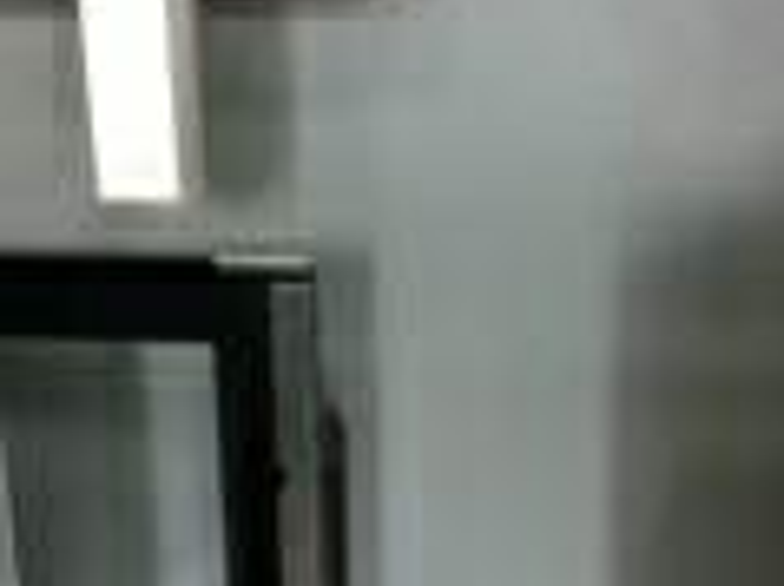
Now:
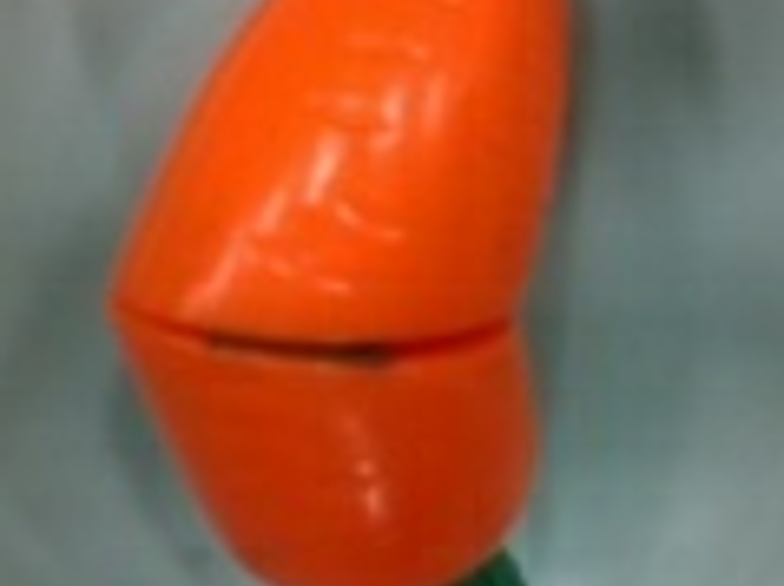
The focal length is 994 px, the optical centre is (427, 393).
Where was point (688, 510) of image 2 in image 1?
out of view
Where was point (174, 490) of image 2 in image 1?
out of view
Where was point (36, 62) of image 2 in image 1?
out of view
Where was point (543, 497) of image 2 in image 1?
out of view
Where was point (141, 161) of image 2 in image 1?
out of view
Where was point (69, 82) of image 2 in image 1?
out of view
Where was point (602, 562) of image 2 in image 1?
out of view
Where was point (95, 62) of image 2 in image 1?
out of view
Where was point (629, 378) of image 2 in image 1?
out of view
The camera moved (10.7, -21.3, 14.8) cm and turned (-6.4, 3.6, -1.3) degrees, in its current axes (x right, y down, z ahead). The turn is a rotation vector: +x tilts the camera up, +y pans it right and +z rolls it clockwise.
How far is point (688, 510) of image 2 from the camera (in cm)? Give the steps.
Match in image 1: out of view, so can't triangulate
Depth ~ 11.8 cm
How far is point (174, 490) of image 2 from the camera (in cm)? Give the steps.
Match in image 1: out of view, so can't triangulate
Depth ~ 11.6 cm
